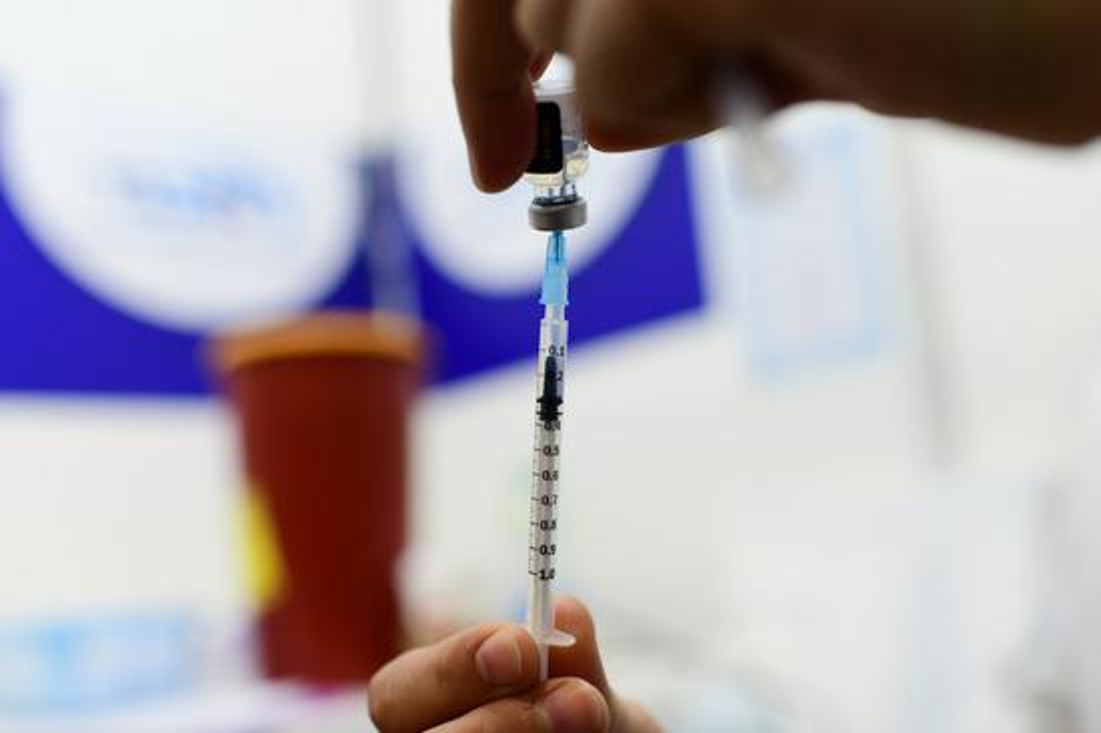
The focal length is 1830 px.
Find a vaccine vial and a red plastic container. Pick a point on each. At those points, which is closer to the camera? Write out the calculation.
Vaccine vial: pixel (557, 159), depth ≈ 44.2 cm
Red plastic container: pixel (327, 485), depth ≈ 98.8 cm
Compare the depths: 44.2 < 98.8
Closer: vaccine vial
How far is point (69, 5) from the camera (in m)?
1.281
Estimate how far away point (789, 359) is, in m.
0.981
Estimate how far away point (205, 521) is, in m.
1.274
